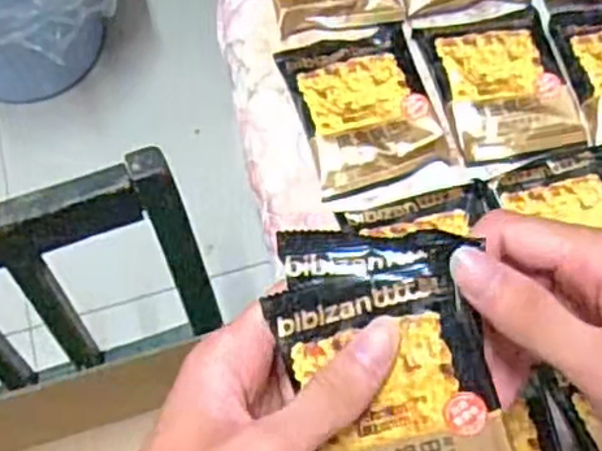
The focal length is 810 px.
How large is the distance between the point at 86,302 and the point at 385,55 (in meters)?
0.477

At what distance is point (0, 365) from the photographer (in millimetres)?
528

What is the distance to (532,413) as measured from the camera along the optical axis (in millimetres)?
376

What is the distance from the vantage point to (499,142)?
44.1 cm

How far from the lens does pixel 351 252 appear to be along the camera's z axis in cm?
31.1

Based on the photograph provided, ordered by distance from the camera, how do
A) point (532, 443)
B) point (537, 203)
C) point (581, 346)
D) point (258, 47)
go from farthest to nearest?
point (258, 47)
point (537, 203)
point (532, 443)
point (581, 346)

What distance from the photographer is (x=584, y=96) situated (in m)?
0.461

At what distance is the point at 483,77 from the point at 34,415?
38.4 centimetres

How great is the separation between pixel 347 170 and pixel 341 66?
6.6 centimetres

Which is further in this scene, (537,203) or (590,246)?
(537,203)

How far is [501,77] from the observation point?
17.79 inches

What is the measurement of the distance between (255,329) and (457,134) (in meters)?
0.188

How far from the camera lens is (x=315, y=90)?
44.3 centimetres

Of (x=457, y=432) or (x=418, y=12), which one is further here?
(x=418, y=12)

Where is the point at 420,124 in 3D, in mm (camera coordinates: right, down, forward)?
(65, -55, 433)

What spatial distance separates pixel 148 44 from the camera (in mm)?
1028

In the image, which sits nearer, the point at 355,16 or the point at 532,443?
the point at 532,443

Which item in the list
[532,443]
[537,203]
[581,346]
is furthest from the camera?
[537,203]

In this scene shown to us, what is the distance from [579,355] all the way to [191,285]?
0.277m

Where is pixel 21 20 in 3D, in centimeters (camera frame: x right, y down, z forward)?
(-26.8, -19.7, 78.1)

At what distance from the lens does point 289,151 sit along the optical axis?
0.440 metres

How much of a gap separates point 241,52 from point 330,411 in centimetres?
26.0

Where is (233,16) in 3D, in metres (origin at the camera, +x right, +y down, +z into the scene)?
(-0.041, -0.125, 0.483)
